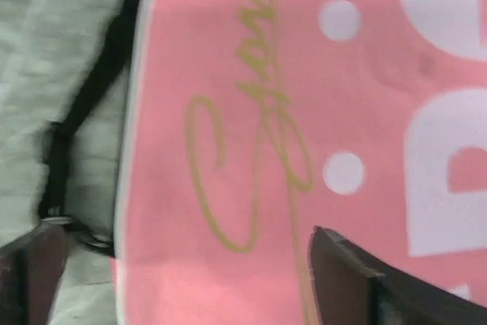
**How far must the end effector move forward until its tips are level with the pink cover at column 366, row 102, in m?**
Approximately 0.080 metres.

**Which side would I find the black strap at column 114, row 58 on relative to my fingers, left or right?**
The answer is left.

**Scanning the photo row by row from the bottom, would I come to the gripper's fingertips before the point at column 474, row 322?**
No.

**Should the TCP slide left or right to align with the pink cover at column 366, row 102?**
The pink cover at column 366, row 102? right.

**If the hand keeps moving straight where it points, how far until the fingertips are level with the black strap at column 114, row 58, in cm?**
10.6 centimetres ahead.

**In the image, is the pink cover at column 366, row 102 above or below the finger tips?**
In the image, the pink cover at column 366, row 102 is above the finger tips.

